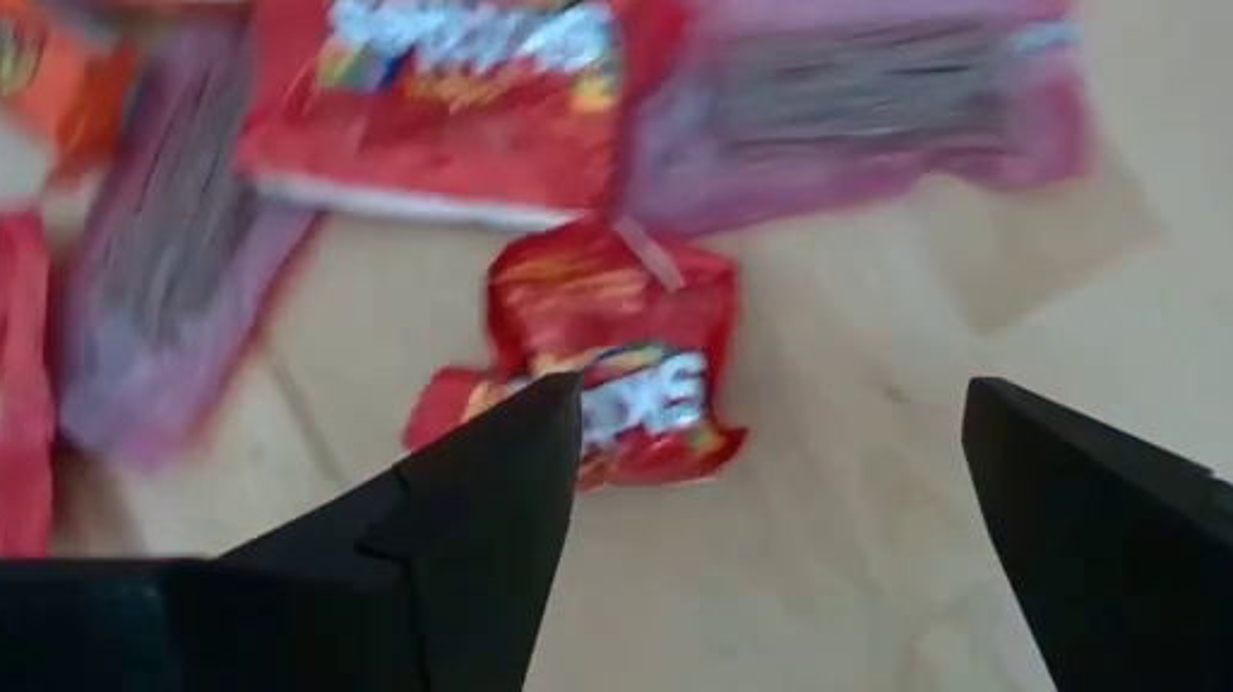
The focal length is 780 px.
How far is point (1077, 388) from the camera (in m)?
0.17
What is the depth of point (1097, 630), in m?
0.08
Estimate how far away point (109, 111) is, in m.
0.17
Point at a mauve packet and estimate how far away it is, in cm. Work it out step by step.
Position in the image: (868, 68)
Edges: (649, 97), (1074, 34)
Apparent span = √((1074 − 649)² + (97 − 34)²) = 430 px
True span ≈ 9.7 cm
Distance from the camera = focal length × true span ÷ apparent span = 780 × 9.7 ÷ 430 = 17.6 cm
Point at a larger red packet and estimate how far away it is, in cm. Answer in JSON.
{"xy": [455, 51], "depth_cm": 16.9}
